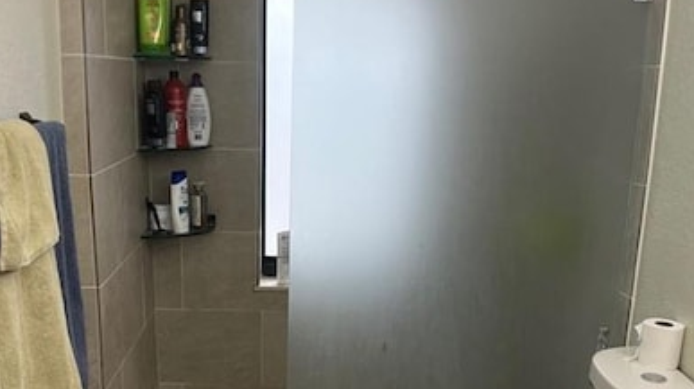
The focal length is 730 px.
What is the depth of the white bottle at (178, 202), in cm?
254.5
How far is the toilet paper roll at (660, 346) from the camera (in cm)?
167.8
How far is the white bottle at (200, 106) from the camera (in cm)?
252.5
